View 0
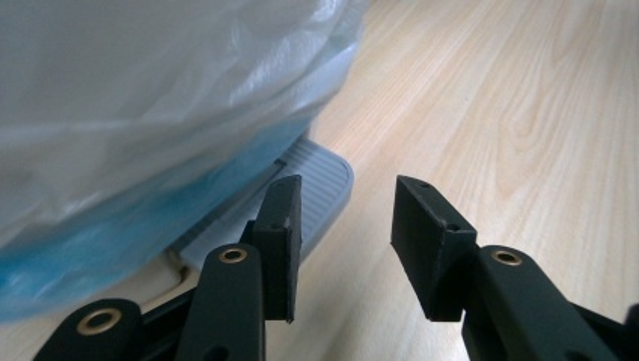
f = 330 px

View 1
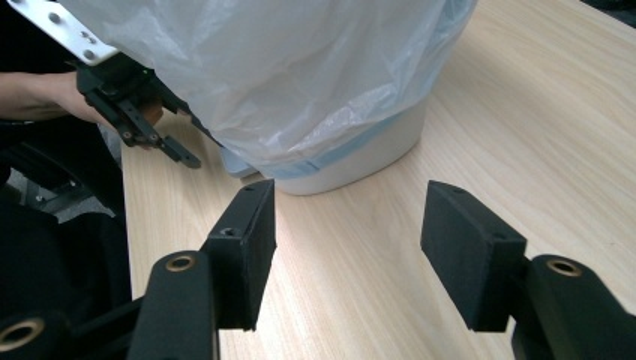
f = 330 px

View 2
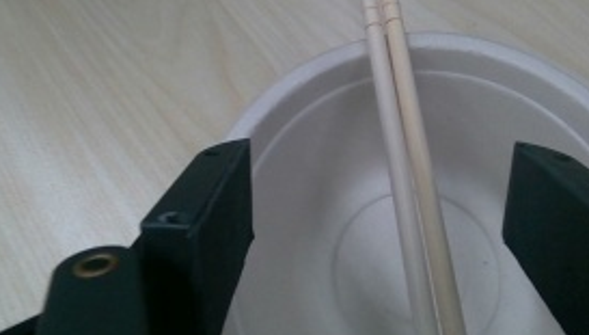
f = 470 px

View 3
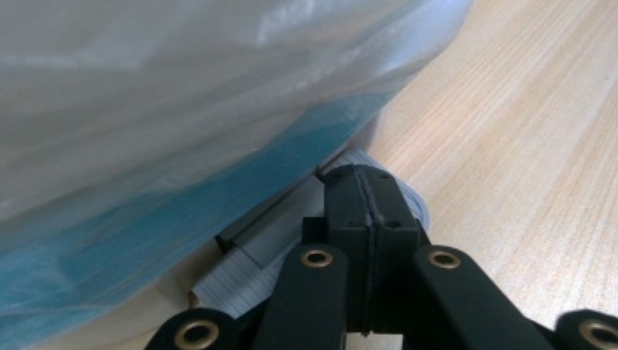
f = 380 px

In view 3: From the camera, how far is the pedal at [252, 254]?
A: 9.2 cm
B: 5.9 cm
A
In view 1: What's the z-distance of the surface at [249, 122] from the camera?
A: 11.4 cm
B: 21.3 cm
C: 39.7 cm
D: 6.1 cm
B
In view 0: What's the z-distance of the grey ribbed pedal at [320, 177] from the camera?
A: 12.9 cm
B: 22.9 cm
A
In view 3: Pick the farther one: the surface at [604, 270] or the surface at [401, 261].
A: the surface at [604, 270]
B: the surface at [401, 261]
A
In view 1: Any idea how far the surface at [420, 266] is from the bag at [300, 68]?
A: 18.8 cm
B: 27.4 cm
A
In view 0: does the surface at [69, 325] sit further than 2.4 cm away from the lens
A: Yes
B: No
A
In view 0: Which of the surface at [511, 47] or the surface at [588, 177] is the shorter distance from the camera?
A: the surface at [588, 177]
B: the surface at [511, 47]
A
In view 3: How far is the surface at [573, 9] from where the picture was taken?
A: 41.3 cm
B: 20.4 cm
B
